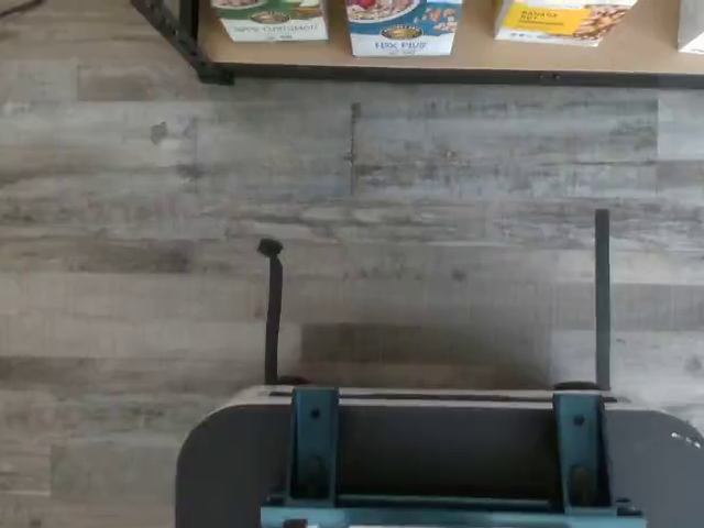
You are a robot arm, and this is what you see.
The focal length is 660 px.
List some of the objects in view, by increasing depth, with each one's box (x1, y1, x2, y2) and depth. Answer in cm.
cereal box: [346, 0, 462, 57]; 77.3 cm
wooden shelf: [199, 0, 704, 75]; 84.6 cm

